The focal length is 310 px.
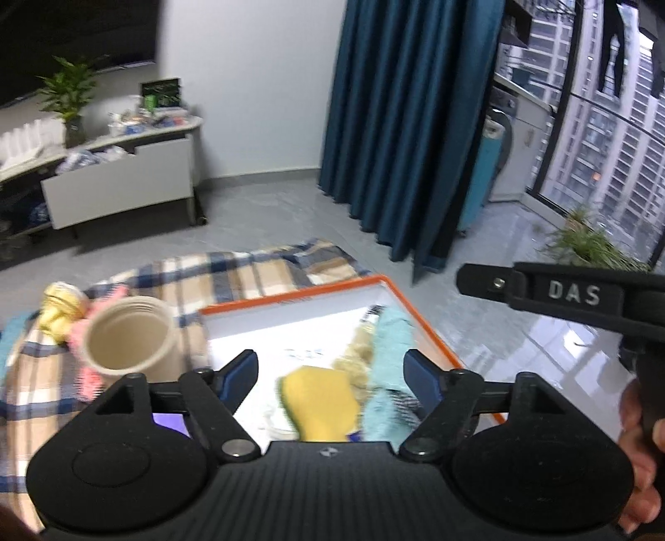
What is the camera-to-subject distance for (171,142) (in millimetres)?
783

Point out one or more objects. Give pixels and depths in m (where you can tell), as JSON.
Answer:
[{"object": "orange-rimmed box", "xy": [424, 321]}, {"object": "yellow cloth", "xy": [320, 400], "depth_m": 0.180}]

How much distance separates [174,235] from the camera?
3.336ft

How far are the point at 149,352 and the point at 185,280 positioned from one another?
14.5 centimetres

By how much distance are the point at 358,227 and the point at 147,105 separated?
3.186 feet

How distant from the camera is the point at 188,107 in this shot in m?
1.009

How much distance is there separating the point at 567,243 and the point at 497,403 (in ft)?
5.872

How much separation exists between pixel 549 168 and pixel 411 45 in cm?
176.2

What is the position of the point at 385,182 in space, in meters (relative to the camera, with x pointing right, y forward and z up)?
(0.196, 1.032, 0.362)

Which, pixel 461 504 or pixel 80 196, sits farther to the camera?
pixel 80 196

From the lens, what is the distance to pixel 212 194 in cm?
128.3

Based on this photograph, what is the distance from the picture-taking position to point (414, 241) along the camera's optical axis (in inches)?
40.14

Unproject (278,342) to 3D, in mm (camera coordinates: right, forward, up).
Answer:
(-47, 285, -52)

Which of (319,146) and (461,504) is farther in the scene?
(319,146)

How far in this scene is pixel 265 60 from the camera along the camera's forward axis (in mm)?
1011

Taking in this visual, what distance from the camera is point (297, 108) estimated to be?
4.019ft

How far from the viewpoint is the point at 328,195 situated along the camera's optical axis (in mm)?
1393

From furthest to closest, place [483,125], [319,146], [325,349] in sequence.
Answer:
[319,146] → [483,125] → [325,349]
